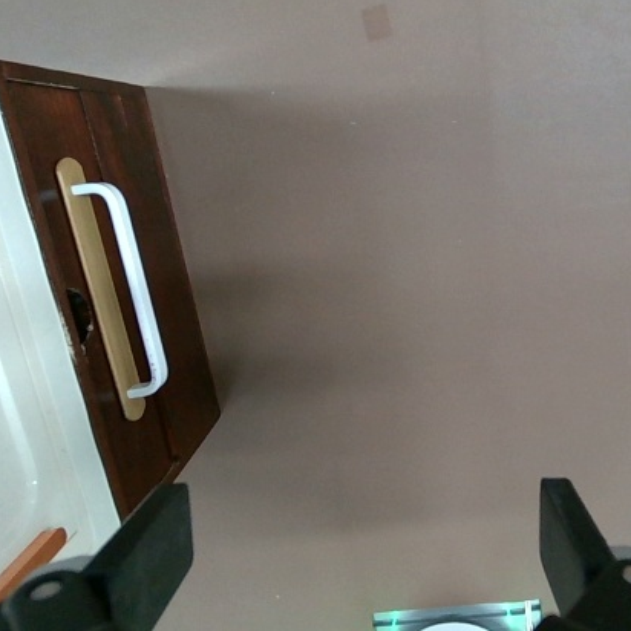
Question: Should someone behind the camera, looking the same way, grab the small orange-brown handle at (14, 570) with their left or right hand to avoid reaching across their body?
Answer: left

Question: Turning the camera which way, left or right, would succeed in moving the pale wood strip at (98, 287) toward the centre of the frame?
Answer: left

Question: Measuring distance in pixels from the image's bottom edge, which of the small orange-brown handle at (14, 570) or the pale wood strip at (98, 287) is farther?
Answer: the pale wood strip

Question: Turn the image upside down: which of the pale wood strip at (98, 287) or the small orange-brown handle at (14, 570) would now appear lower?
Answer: the pale wood strip

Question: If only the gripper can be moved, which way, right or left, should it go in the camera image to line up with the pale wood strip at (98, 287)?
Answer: left

